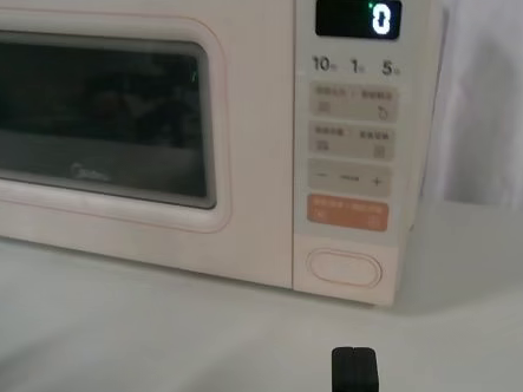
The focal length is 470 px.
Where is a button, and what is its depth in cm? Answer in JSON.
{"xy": [345, 266], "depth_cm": 34.3}
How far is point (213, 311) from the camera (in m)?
0.358
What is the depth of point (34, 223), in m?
0.405
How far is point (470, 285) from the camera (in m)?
0.405
